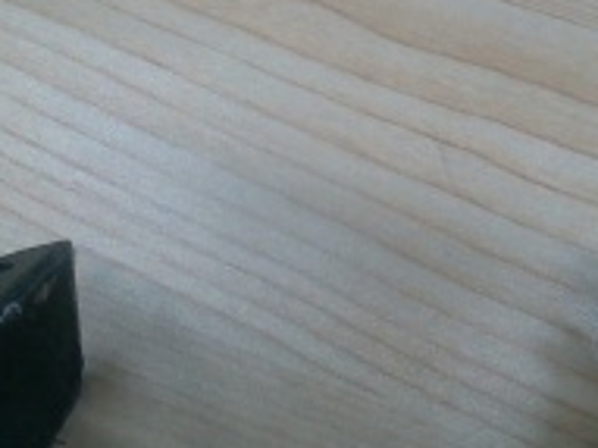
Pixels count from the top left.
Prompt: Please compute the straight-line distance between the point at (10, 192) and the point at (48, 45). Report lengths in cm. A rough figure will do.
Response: Around 4 centimeters.

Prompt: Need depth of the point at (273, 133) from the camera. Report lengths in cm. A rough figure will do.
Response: Roughly 15 centimeters from the viewpoint.

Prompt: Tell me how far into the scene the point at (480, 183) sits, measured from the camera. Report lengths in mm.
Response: It's roughly 145 millimeters from the lens.

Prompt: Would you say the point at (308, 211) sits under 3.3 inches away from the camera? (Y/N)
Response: N

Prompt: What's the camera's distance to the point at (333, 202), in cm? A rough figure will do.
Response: Roughly 14 centimeters from the viewpoint.

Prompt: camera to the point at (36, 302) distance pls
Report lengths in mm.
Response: Roughly 84 millimeters from the viewpoint.

